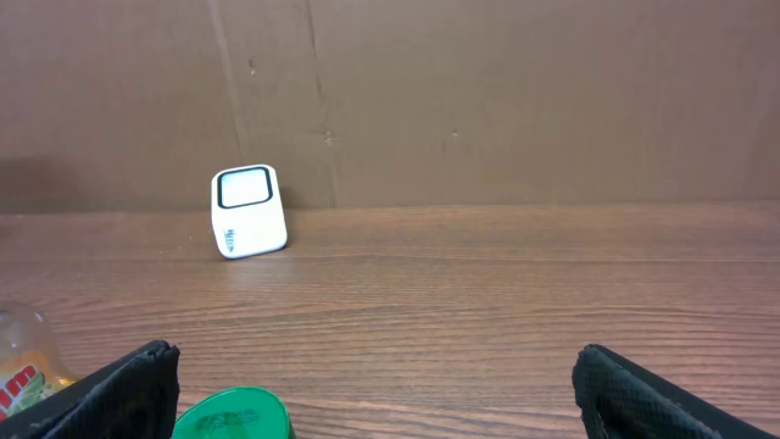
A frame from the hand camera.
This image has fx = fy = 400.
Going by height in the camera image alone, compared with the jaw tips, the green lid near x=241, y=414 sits lower.
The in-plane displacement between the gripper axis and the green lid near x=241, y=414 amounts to 7.7 cm left and 10.9 cm down.
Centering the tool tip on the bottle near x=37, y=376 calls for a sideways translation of 20.4 cm left.
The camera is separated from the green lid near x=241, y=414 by 20.7 cm.
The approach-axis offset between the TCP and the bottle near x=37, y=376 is 9.6 cm.
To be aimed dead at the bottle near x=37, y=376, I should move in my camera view down.
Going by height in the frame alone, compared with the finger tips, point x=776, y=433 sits lower.
